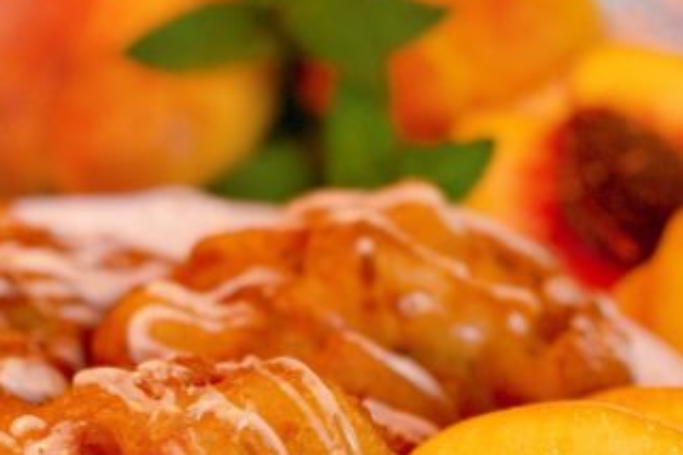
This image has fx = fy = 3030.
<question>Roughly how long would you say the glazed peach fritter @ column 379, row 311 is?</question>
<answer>81 millimeters</answer>
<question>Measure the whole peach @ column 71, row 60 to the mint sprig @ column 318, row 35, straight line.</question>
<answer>51 millimeters</answer>
